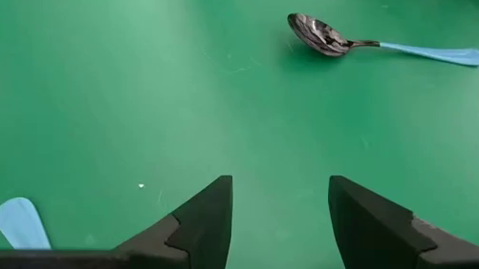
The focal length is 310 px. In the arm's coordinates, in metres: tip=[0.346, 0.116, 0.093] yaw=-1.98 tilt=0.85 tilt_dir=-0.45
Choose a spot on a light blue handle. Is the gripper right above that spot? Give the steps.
Light blue handle: at (16, 216)
Going straight down, the gripper lands at: (262, 236)
Offset right in the image ≈ -0.148 m
Offset up in the image ≈ 0.008 m
Image right, in the arm's axes = (cos(yaw), sin(yaw)) = (cos(-1.98), sin(-1.98)) = (-0.398, -0.917)
Image up, in the arm's axes = (-sin(yaw), cos(yaw)) = (0.917, -0.398)
Move = offset right × image right + offset up × image up = -0.148 × (-0.398, -0.917) + 0.008 × (0.917, -0.398) = (0.066, 0.133) m
Target = tip + move = (0.346, 0.116) + (0.066, 0.133) = (0.412, 0.249) m
Length of the move = √(0.066² + 0.133²) = 0.148 m
Lined up (within 0.02 m)? 0.148 ≥ 0.02, so no
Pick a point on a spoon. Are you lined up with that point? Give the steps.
Spoon: at (315, 33)
Going straight down, the gripper lands at: (262, 236)
Offset right in the image ≈ 0.045 m
Offset up in the image ≈ 0.158 m
Image right, in the arm's axes = (cos(yaw), sin(yaw)) = (cos(-1.98), sin(-1.98)) = (-0.398, -0.917)
Image up, in the arm's axes = (-sin(yaw), cos(yaw)) = (0.917, -0.398)
Move = offset right × image right + offset up × image up = 0.045 × (-0.398, -0.917) + 0.158 × (0.917, -0.398) = (0.127, -0.104) m
Target = tip + move = (0.346, 0.116) + (0.127, -0.104) = (0.473, 0.012) m
Length of the move = √(0.127² + (-0.104)²) = 0.164 m
Lined up (within 0.02 m)? 0.164 ≥ 0.02, so no
